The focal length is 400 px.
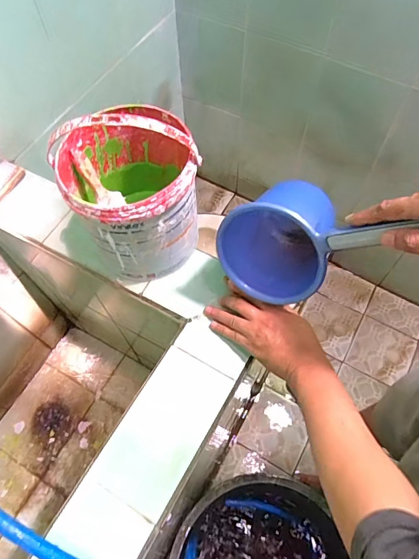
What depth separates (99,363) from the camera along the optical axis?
1253mm

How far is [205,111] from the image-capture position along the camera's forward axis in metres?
1.282

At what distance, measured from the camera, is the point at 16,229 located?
714 millimetres

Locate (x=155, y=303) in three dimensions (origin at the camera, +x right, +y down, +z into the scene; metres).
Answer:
(-0.086, 0.039, 0.635)

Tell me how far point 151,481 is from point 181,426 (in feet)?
0.255

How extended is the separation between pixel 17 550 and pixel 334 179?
54.35 inches

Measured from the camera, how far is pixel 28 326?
1.095 meters

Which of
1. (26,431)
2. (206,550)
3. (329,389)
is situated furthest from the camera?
(26,431)

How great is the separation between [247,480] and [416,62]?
38.97 inches

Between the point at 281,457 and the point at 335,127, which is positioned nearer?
the point at 335,127

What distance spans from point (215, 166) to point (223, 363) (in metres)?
1.056

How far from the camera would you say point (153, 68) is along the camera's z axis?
3.701 ft

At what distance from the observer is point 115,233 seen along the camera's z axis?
52.3 cm

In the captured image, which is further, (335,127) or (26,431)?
(26,431)

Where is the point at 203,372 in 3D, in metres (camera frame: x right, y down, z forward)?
(-0.009, 0.136, 0.577)

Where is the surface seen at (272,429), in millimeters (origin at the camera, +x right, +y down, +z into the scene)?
(204, 488, 1282)

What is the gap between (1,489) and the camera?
110.9 cm

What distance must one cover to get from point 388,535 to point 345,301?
1208mm

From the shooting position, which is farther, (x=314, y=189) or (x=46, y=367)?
(x=46, y=367)

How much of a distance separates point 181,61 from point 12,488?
1303 millimetres

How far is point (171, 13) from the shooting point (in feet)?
3.418

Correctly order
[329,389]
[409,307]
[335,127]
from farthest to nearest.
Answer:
[409,307] → [335,127] → [329,389]

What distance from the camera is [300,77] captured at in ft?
3.067
